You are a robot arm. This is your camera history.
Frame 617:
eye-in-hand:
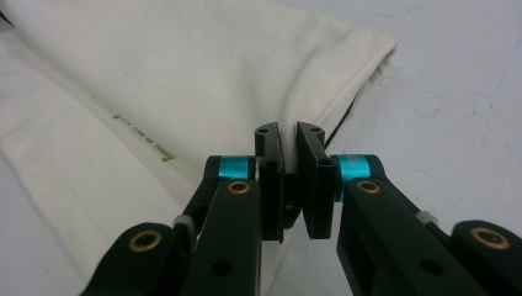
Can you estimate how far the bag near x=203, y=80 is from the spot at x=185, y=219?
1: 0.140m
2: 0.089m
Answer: 1
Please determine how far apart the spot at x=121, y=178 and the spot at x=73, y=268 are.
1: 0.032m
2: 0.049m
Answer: 2
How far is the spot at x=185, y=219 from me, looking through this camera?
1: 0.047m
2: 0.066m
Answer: 2
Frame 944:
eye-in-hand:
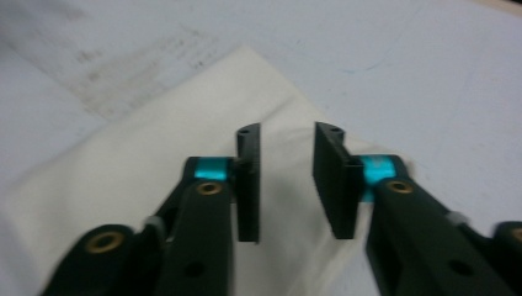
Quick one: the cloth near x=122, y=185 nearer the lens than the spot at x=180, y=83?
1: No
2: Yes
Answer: 2
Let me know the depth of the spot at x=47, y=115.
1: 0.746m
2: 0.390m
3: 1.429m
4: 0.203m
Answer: 4
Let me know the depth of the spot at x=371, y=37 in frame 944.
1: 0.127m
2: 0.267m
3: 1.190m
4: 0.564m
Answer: 2
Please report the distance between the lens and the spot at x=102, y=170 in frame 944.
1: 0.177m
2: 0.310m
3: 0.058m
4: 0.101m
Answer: 1
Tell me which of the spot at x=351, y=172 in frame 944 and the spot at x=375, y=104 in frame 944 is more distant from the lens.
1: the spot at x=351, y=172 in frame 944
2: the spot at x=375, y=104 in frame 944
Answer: 2
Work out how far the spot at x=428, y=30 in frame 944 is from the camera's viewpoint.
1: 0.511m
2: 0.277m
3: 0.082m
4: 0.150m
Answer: 2
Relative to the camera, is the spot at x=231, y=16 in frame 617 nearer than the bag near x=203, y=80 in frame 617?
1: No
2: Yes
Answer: 1
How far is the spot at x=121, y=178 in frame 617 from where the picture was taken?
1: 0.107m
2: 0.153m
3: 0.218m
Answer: 2
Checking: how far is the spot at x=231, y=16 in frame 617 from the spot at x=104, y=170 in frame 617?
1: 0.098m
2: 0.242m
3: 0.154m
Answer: 3
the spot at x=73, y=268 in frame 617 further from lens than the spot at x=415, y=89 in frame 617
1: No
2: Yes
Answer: 1
